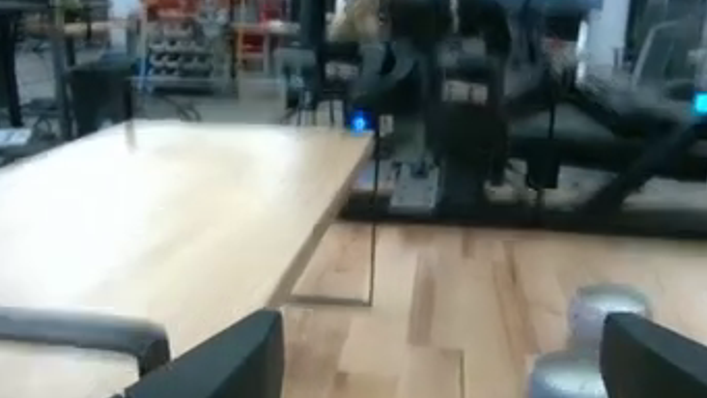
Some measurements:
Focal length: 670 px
Prompt: Which one is farther, camera-wise: the spot at (645, 282) or the spot at (270, 216)?
Response: the spot at (645, 282)

Prompt: How far from the camera would you say the spot at (411, 224) is? A rough figure will do.
Response: 797 millimetres

Prompt: Checking: how far is the spot at (594, 179) from my camera right now? A rough figure will do.
Response: 872 millimetres

Prompt: How far away does the spot at (519, 193) sit from the point where this was shot? A rough figure will do.
Response: 851 millimetres

Prompt: In terms of distance to the camera, which is greater: the spot at (189, 214) or the spot at (108, 256)?
Response: the spot at (189, 214)

